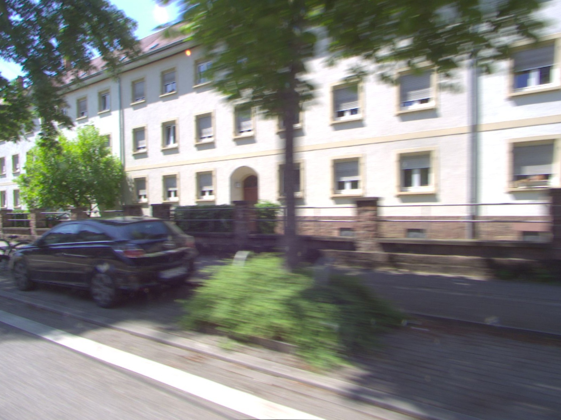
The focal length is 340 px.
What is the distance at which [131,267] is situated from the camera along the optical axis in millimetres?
5216

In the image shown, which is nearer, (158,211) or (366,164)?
(158,211)

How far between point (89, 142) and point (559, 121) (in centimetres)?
2215

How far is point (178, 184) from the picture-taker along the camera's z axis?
19673mm

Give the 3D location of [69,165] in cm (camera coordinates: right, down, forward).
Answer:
(-1217, -245, 1970)

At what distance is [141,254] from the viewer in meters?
5.43

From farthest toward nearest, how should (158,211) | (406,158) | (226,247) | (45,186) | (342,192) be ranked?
(45,186) > (342,192) > (406,158) > (158,211) > (226,247)

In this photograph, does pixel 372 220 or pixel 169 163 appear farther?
pixel 169 163

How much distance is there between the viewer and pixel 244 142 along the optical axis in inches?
679

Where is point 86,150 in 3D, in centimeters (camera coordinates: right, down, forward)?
(-1095, -324, 1931)

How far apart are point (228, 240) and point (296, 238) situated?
5831mm

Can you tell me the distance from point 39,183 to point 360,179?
57.1 feet

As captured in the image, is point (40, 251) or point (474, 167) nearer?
point (40, 251)

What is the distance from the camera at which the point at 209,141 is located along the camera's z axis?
18373 millimetres

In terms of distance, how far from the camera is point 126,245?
5.39m

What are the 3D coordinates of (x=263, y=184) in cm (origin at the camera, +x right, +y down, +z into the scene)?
(-83, -119, 1665)

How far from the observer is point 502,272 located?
6524 mm

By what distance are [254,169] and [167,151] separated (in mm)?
6478

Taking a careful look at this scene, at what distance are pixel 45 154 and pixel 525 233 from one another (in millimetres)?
22242

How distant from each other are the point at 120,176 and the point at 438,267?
2020 centimetres

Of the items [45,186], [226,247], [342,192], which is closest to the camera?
[226,247]

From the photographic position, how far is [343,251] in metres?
8.17

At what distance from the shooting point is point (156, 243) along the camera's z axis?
5.62 m
